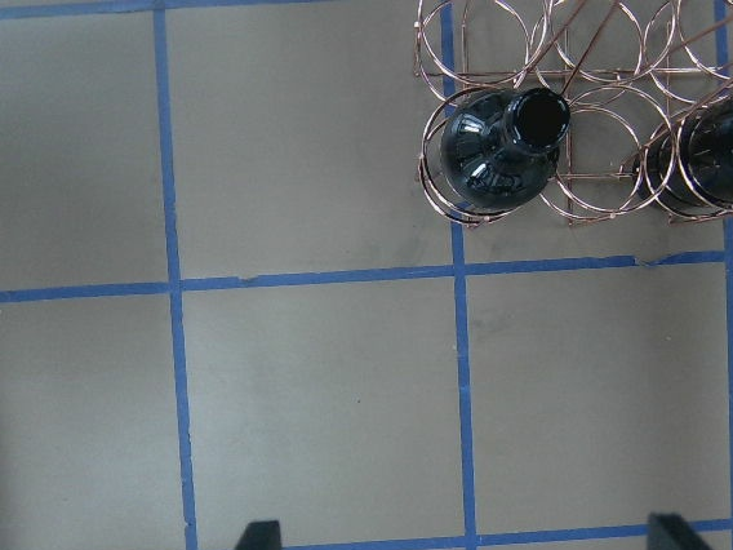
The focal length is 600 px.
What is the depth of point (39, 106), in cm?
50.7
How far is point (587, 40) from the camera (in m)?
0.514
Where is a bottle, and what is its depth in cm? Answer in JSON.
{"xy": [492, 168], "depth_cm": 33.9}
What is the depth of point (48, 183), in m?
0.510
